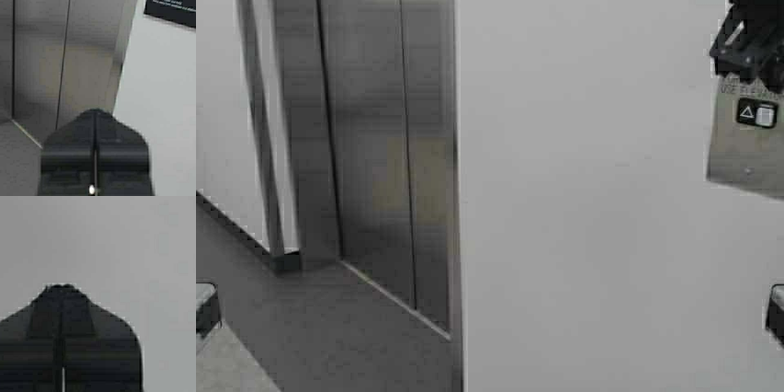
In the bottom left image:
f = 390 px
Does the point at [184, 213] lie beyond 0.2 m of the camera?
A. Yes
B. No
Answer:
A
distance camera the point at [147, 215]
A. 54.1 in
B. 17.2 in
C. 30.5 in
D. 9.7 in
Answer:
B
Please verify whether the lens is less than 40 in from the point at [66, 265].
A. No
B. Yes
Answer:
B
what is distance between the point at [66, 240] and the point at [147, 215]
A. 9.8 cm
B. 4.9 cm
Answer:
A
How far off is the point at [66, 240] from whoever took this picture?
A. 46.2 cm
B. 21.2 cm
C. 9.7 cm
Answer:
A
